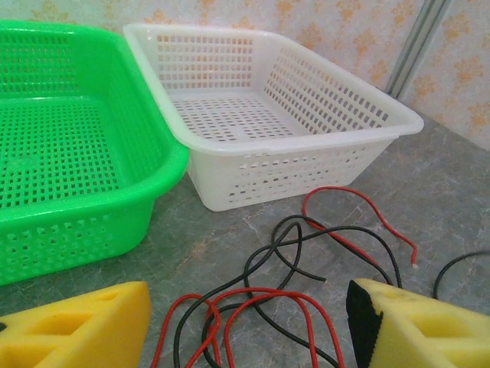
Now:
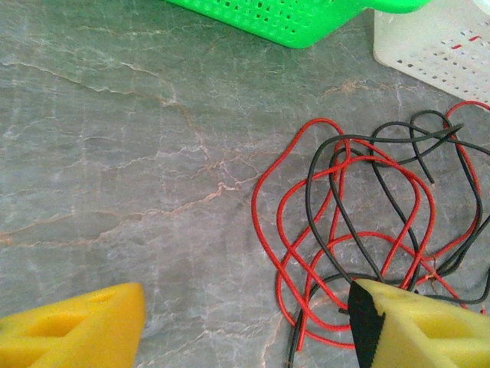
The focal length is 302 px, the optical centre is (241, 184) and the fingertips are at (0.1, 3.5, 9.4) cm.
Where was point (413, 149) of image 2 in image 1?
[286, 264]
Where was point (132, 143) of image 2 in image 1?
out of view
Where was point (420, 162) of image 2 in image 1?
[300, 272]
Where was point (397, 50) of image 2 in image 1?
[219, 197]
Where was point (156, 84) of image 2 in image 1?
out of view
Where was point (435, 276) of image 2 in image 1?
out of view
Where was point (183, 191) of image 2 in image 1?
out of view
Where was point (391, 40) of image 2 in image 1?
[208, 194]
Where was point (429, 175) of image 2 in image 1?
[317, 277]
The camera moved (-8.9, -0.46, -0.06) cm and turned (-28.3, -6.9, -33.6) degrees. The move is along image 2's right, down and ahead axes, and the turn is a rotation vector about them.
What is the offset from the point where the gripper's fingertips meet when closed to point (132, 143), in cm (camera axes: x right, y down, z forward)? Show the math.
Same point in image 1: out of view, so can't triangulate
Estimated depth ≈ 18.7 cm
Right of the camera = (x - centre x) · depth / focal length = (132 - 241) · 18.7 / 302 = -6.7 cm
Down from the camera = (y - centre y) · depth / focal length = (143 - 184) · 18.7 / 302 = -2.5 cm
From the fingertips = (right, down, depth) - fingertips = (-6.7, -2.5, 18.7) - (0.1, 3.5, 9.4) = (-6.8, -6.0, 9.3) cm
If I closed now, would that point be between the fingertips? no
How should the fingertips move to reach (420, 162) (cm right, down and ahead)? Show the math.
Same point in image 1: (300, 272)
Lens distortion: small
With the camera's turn undone = (300, 272) rotated by (28.3, 6.9, 33.6) degrees = (319, 156)
Shift in x = 319 - 420 = -101 px
Pixels from centre = 319 - 241 = 78 px
Depth = (focal length · move right - pixels from centre · move ahead) / shift = (302 · (-8.9) - 78 · (-0.06)) / (-101) = (-2687.8 - (-4.68)) / (-101) = -2683.12 / (-101) = 26.6 cm
Right of the camera ≈ 16.0 cm
Down from the camera ≈ -1.9 cm
From the fingertips = (right, down, depth) - fingertips = (16.0, -1.9, 26.6) - (0.1, 3.5, 9.4) = (15.9, -5.4, 17.2) cm
If I closed now, would that point be between the fingertips? no
